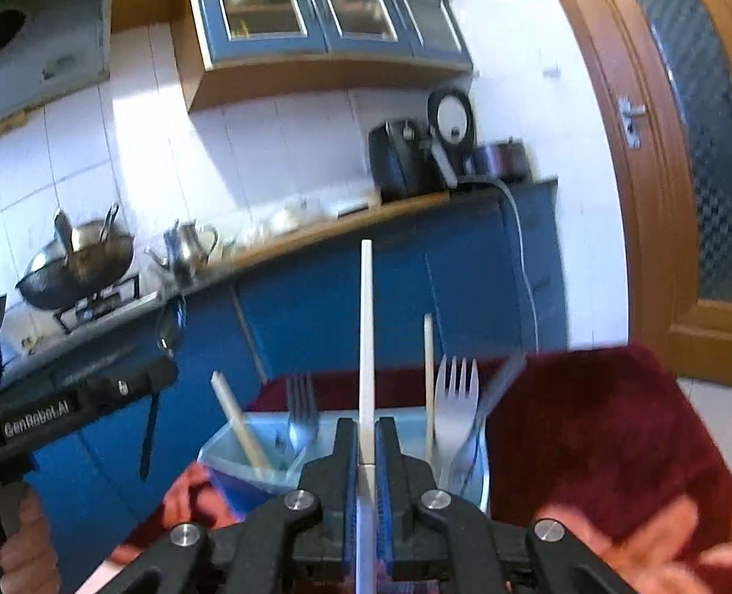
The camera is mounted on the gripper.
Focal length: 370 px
Checking point (236, 334) against point (520, 271), the one with less depth is point (236, 334).
Measured point to point, point (507, 307) and point (286, 301) are 74.9cm apart.
The z-distance from the camera to point (507, 307) is 113.6cm.
